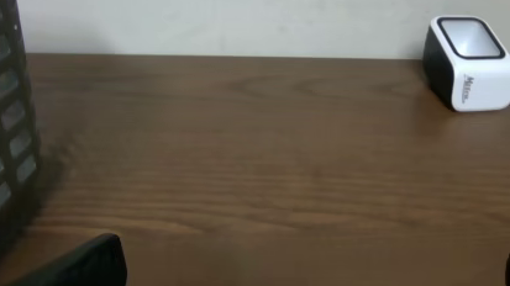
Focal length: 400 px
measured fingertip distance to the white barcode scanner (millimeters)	438
